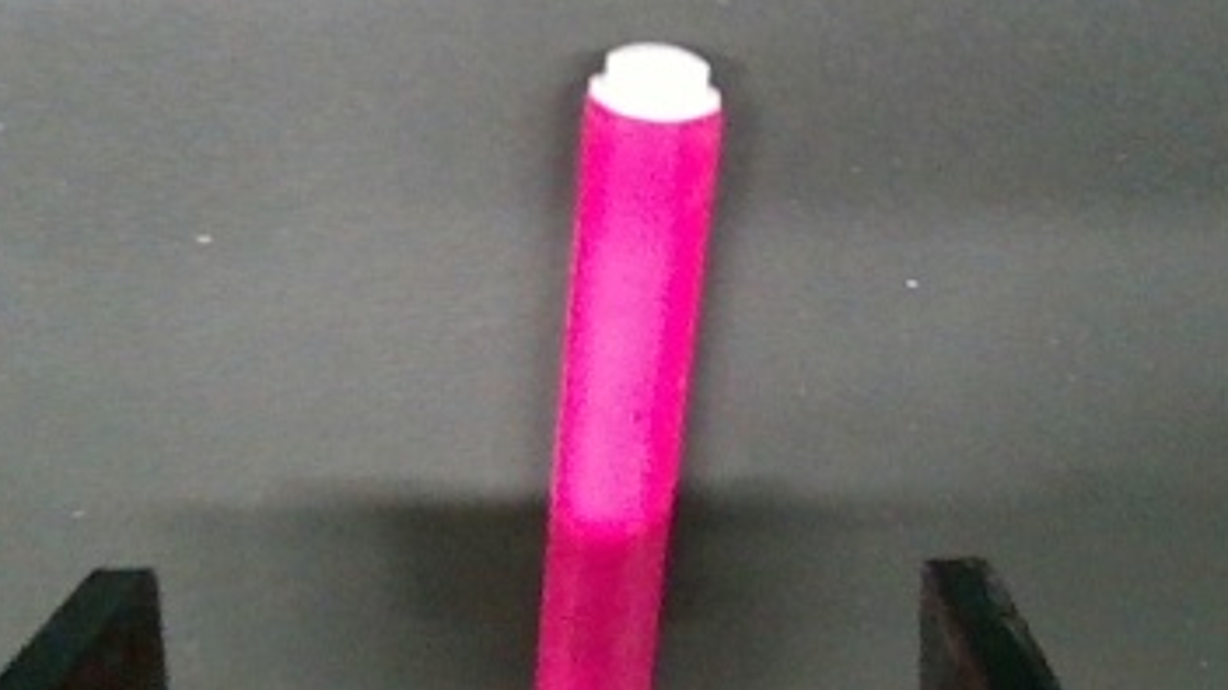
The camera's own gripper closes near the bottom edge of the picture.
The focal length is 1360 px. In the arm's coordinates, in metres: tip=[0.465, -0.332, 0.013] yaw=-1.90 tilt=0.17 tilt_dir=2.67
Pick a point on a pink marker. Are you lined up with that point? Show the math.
Pink marker: pixel (631, 478)
Spot straight below the gripper: (555, 605)
Offset right in the picture ~ 0.010 m
Offset up in the picture ~ 0.019 m
Picture right, in the arm's axes = (cos(yaw), sin(yaw)) = (cos(-1.90), sin(-1.90)) = (-0.323, -0.946)
Picture up, in the arm's axes = (-sin(yaw), cos(yaw)) = (0.946, -0.323)
Move = offset right * picture right + offset up * picture up = 0.010 * (-0.323, -0.946) + 0.019 * (0.946, -0.323) = (0.015, -0.016) m
Target = tip + move = (0.465, -0.332) + (0.015, -0.016) = (0.480, -0.348) m
Distance to move = sqrt(0.015**2 + (-0.016)**2) = 0.022 m
Lined up (within 0.02 m)? 0.022 >= 0.02, so no
